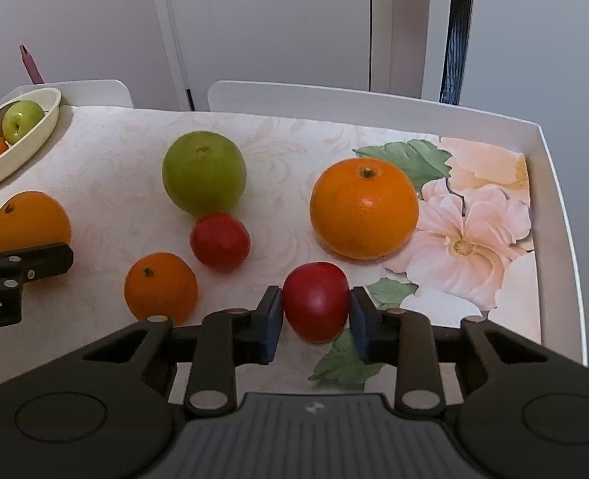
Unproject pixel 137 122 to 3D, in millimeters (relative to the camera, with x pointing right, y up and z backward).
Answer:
(-156, 112, -321)

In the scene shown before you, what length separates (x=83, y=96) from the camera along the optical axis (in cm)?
35.4

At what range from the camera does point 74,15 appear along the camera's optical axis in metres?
0.807

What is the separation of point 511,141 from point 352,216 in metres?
0.152

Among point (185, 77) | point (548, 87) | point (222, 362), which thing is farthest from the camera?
point (185, 77)

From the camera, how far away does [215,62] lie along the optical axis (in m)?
1.244

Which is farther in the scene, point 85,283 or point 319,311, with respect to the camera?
point 85,283

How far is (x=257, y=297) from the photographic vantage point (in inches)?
7.28

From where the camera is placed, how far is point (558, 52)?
21.5cm

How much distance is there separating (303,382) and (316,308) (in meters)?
0.045

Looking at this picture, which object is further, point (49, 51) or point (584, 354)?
point (49, 51)

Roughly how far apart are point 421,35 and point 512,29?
0.843 metres

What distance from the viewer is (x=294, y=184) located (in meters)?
0.241

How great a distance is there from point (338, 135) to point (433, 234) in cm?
11.3

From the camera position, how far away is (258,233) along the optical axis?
215mm

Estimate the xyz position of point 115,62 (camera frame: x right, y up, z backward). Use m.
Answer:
(-0.642, 0.603, -1.048)

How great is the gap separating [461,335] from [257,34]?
126.0cm

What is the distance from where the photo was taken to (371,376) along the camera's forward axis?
15.1 centimetres

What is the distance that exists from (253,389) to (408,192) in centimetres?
11.9

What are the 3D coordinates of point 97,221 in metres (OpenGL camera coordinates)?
(-0.143, 0.011, -0.234)

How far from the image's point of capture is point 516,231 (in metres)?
0.192

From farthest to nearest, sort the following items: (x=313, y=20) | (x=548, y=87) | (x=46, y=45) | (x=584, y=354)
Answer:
1. (x=313, y=20)
2. (x=46, y=45)
3. (x=548, y=87)
4. (x=584, y=354)
